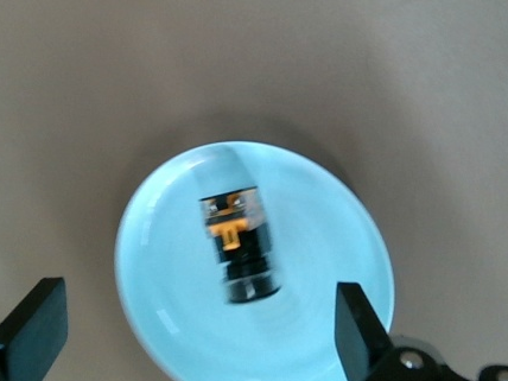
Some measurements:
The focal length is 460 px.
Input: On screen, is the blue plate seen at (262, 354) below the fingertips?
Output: Yep
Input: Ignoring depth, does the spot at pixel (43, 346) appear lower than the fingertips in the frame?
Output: Yep
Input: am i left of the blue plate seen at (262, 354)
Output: Yep
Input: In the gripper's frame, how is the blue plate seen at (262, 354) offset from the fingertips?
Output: 0.031 m to the right, 0.114 m down, 0.136 m forward
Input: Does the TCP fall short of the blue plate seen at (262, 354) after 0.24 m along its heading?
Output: Nope
